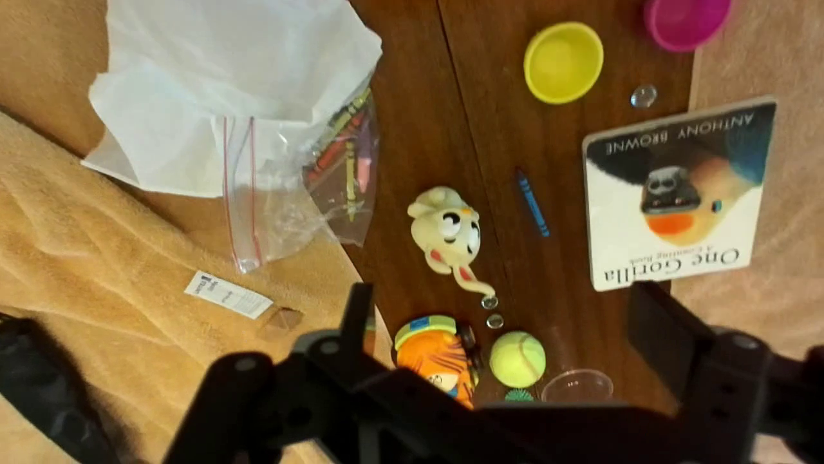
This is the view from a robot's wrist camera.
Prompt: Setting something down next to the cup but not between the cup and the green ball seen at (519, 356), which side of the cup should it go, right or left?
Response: right

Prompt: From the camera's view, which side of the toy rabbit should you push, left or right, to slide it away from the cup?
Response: right

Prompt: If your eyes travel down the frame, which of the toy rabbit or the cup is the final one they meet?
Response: the toy rabbit

